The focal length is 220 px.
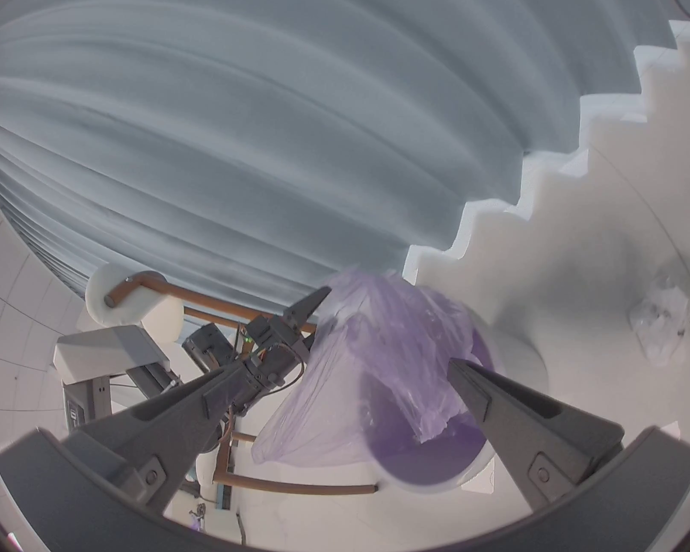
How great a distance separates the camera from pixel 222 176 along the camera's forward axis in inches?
17.28

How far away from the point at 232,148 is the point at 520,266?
1.852 ft

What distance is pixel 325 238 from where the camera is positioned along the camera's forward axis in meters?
0.55

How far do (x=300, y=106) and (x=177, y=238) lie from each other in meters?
0.51

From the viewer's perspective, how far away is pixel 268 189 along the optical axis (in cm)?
48.2

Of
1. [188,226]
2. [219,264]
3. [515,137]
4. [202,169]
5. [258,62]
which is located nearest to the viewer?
[258,62]

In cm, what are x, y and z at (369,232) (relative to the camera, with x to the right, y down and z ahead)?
(6.6, -11.9, 59.2)

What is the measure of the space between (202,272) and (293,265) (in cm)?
38.1

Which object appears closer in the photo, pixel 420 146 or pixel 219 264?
pixel 420 146

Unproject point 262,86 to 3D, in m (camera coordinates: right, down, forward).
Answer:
(-0.148, -0.329, 0.293)

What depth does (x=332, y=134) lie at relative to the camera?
14.01 inches

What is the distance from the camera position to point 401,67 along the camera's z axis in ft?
0.71

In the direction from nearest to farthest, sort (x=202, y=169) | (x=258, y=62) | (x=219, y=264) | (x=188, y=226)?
(x=258, y=62), (x=202, y=169), (x=188, y=226), (x=219, y=264)

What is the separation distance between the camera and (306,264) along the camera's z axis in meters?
0.68

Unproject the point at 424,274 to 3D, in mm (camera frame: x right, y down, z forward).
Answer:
(222, -1, 593)

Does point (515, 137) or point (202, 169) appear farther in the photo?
point (202, 169)

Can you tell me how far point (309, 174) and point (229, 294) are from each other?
2.280 ft

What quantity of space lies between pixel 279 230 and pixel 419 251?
15.86 inches

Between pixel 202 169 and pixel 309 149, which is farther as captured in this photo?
pixel 202 169

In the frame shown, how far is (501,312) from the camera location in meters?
0.36

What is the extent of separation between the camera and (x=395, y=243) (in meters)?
0.63

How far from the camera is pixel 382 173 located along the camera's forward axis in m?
0.40

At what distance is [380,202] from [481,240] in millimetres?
251
